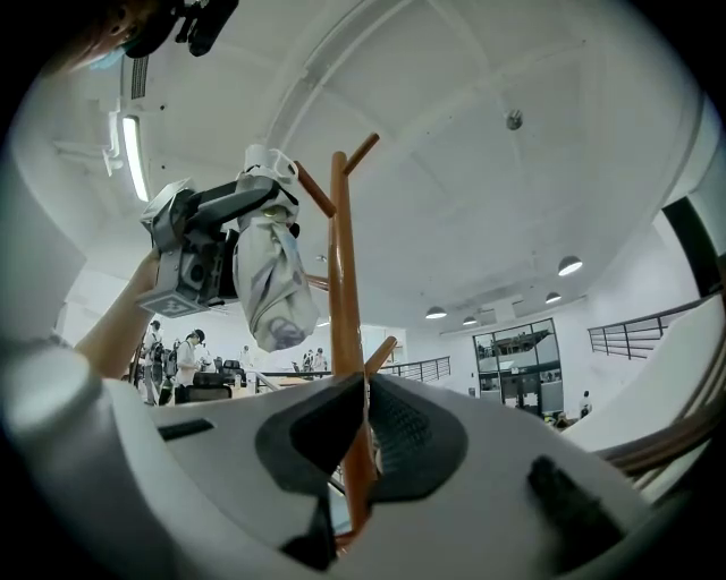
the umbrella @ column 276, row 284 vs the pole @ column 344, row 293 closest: umbrella
